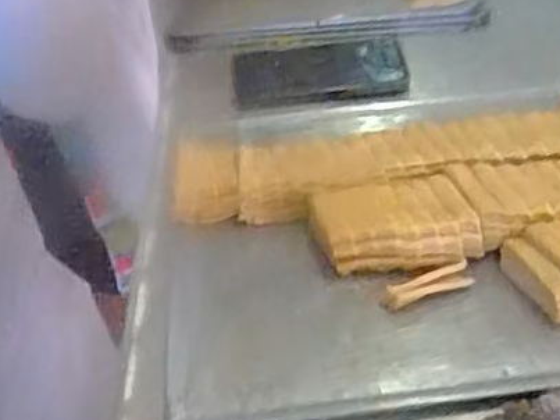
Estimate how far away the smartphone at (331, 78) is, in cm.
80.0
